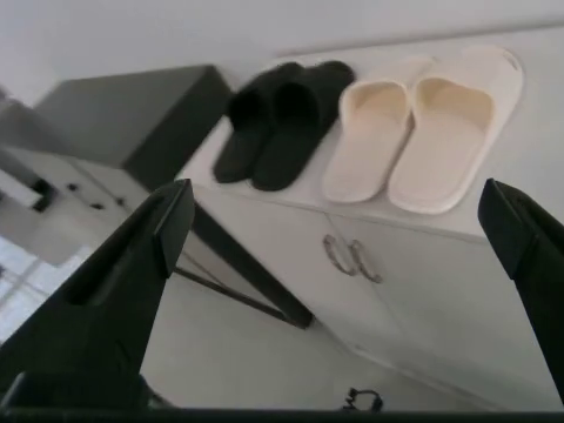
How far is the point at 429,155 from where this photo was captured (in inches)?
14.82

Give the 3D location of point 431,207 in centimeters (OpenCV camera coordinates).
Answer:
(14.0, -0.4, 34.7)

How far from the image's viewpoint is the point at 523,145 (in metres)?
0.348

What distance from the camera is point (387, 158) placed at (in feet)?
1.323

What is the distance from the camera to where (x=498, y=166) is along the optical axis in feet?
1.139

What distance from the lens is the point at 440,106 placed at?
1.317 feet

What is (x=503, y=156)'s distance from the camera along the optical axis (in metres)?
0.351

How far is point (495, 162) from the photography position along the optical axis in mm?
352

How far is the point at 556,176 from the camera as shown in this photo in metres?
0.316

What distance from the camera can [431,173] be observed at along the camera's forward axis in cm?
36.5
